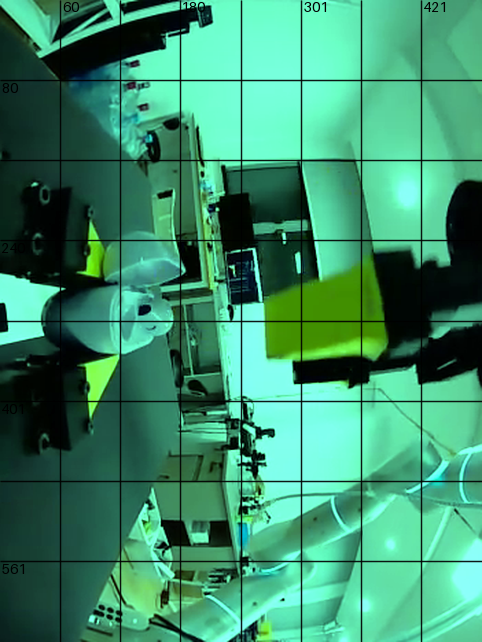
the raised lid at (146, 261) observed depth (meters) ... 0.10
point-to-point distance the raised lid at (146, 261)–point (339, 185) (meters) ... 3.35
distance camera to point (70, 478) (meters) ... 0.25
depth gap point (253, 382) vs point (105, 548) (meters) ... 2.62
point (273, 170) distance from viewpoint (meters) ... 2.91
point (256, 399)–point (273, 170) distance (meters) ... 2.49
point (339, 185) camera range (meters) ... 2.86
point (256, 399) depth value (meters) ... 2.89
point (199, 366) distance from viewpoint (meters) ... 2.74
